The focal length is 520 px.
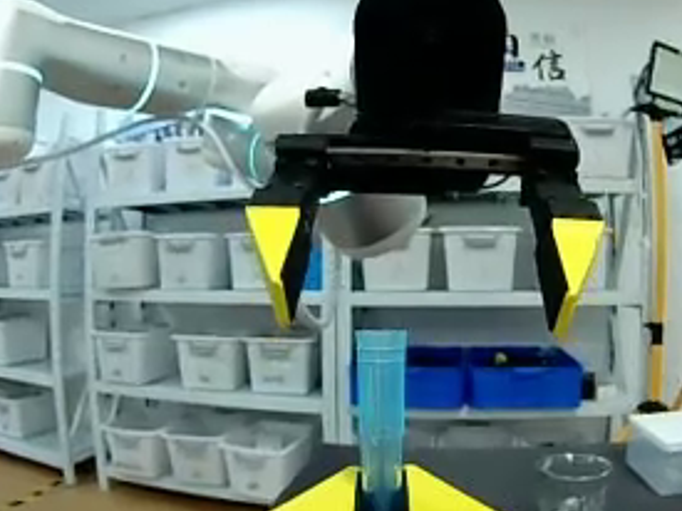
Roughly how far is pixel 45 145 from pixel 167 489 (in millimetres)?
1849

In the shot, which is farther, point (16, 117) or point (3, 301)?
point (3, 301)

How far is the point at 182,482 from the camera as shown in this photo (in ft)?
6.740

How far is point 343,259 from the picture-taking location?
1.943m

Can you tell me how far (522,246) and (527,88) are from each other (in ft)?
2.864

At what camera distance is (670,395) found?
206.0cm

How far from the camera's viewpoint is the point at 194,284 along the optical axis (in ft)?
6.972

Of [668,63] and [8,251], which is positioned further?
[8,251]

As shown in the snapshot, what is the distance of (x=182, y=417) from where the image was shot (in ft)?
7.776

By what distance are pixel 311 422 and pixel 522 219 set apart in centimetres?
130.0

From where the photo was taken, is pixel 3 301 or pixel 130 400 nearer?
pixel 130 400

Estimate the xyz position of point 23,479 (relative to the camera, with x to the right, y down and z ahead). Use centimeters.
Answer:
(-164.5, 109.9, 212.9)

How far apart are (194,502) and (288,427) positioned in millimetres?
563

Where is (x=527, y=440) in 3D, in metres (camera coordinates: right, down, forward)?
(0.803, 0.803, 2.078)

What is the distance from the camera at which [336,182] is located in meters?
0.240

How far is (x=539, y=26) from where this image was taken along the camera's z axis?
7.636 ft

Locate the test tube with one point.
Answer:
(380, 410)

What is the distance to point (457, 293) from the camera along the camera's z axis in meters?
1.847
